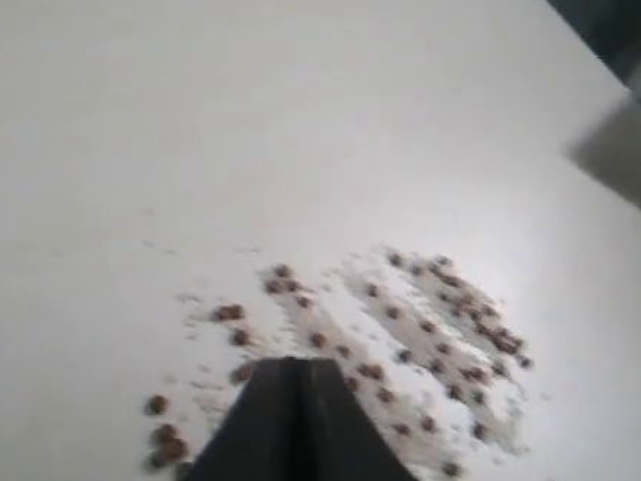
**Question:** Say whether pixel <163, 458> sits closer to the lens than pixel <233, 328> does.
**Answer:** Yes

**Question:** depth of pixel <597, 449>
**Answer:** Close to 18.2 in.

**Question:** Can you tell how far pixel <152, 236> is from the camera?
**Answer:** It's about 14.2 in away.

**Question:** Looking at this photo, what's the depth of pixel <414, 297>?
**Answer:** It's 17.6 in away.

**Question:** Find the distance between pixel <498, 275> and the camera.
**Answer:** That's 20.1 in.

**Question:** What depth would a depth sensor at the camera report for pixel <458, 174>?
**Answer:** Pixel <458, 174> sits about 22.0 in away.

